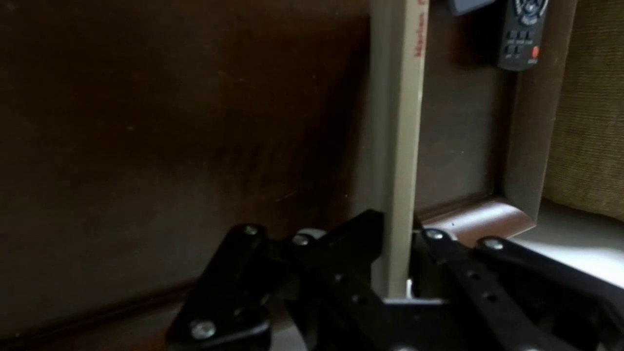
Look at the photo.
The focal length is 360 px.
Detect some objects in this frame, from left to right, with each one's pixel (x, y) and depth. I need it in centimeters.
- black remote control: [520, 37], 26.0 cm
- brown fabric couch: [585, 171], 46.9 cm

